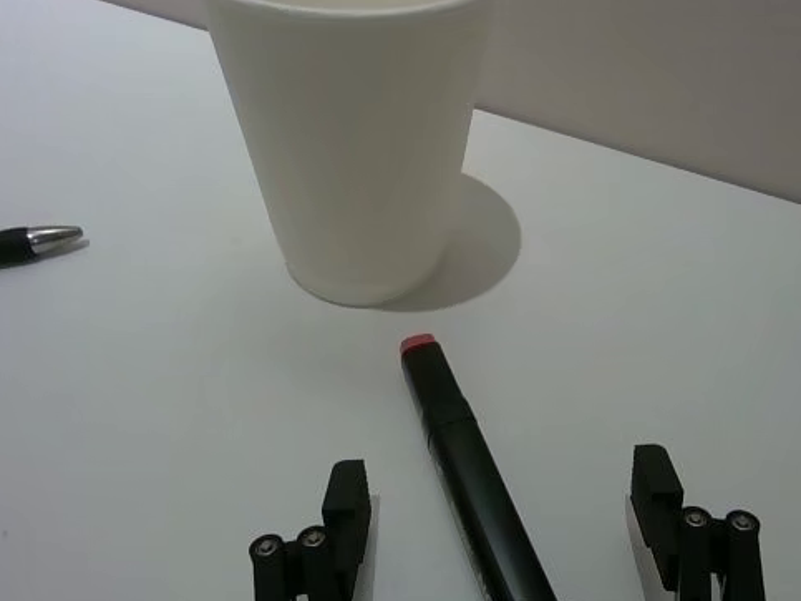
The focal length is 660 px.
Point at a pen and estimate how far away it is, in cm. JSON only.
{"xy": [504, 558], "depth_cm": 16.9}
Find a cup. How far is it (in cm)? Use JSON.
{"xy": [319, 82], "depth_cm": 17.0}
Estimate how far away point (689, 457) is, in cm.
21.2
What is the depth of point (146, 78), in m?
0.339
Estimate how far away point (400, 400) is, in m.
0.219
